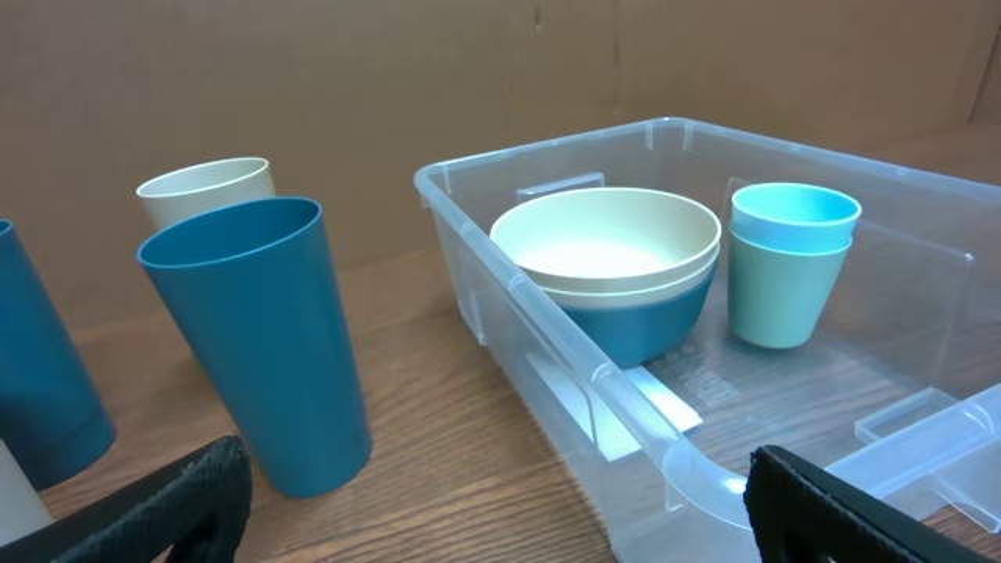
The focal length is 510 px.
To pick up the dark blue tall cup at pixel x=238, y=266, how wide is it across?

roughly 7.6 centimetres

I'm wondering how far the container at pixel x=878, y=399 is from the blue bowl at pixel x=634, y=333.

Approximately 16.3 centimetres.

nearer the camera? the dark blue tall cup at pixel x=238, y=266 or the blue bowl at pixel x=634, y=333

The nearer one is the dark blue tall cup.

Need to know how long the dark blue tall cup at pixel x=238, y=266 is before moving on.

That's around 17.8 centimetres.

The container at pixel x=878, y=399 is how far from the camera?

I'd estimate 32.8 centimetres.

